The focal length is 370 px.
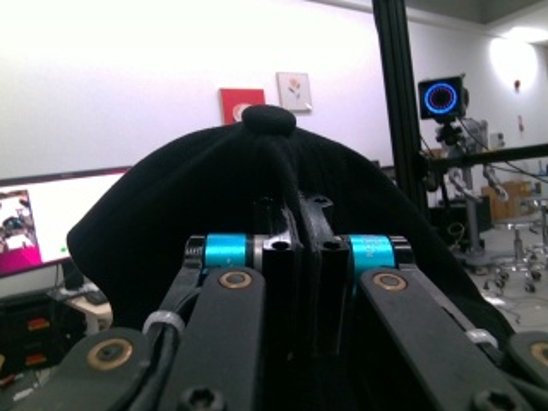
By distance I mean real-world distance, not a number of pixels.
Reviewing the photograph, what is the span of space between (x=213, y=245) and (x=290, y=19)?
4003 mm

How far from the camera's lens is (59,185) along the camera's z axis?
145.1 cm

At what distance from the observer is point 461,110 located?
1.203m

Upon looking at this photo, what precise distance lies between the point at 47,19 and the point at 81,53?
0.301 metres

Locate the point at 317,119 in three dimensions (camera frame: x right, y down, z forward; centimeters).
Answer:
(43.8, -88.4, 383.0)

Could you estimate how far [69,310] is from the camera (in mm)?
2311

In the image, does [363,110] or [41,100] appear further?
[363,110]

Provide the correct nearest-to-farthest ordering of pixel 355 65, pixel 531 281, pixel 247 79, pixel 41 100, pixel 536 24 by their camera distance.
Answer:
pixel 41 100 < pixel 531 281 < pixel 247 79 < pixel 355 65 < pixel 536 24

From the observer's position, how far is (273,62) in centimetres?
354.1

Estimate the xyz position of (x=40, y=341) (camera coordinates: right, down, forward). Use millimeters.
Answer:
(-1483, 863, 2261)

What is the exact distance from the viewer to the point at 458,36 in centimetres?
509.9

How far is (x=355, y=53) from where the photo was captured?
4081 mm

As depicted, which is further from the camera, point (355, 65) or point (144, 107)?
point (355, 65)

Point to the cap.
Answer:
(233, 187)

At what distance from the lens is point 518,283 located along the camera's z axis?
292.3 cm

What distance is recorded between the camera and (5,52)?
7.861 ft

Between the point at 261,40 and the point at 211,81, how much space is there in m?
0.680

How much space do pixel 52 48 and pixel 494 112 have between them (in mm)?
5561
